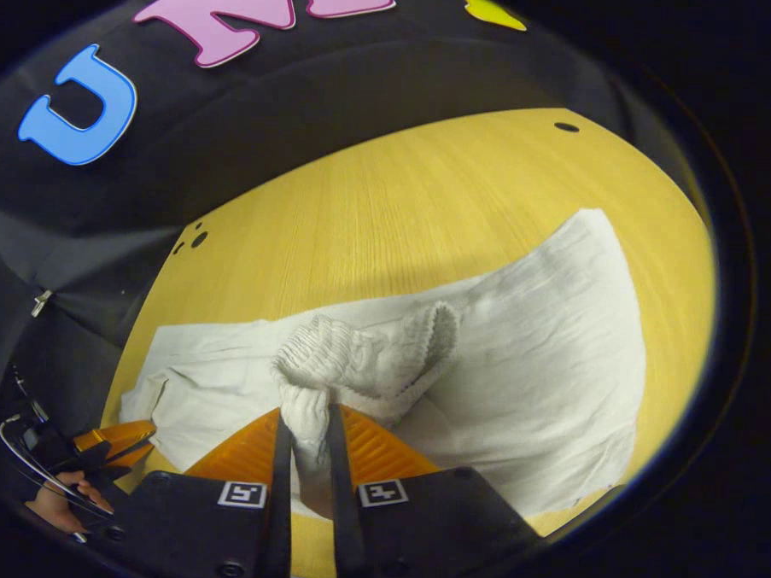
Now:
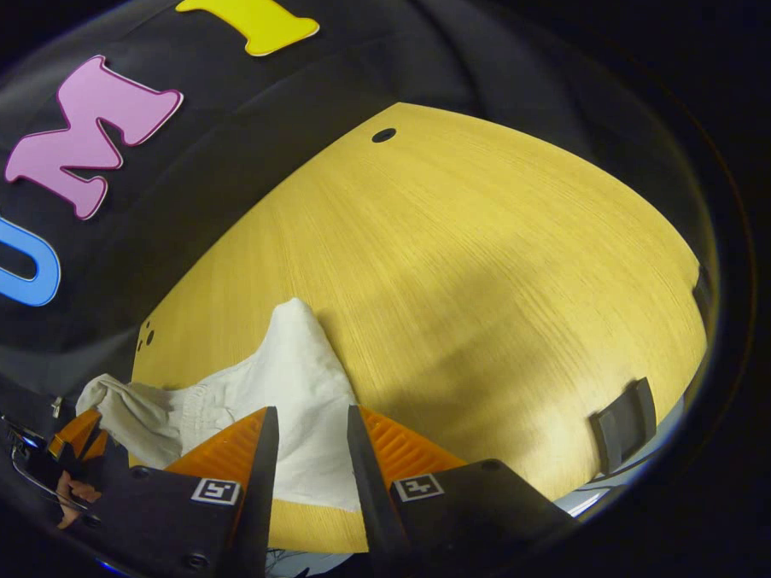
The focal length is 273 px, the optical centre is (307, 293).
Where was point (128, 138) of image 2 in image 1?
[315, 8]
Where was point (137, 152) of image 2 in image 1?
[315, 23]
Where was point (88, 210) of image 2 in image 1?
[214, 58]
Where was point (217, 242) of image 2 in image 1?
[341, 154]
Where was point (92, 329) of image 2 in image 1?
[128, 213]
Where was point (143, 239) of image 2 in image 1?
[262, 115]
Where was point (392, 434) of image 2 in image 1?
on the gripper
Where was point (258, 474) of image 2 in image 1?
on the gripper
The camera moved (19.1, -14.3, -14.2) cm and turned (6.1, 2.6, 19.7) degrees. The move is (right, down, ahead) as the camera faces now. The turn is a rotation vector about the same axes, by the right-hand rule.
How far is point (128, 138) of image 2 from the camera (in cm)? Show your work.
In image 1: (315, 8)
Lens distortion: too large to triangulate
Estimated depth ≈ 38.6 cm
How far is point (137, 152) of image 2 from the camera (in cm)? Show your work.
In image 1: (315, 23)
Lens distortion: too large to triangulate
Estimated depth ≈ 42.3 cm
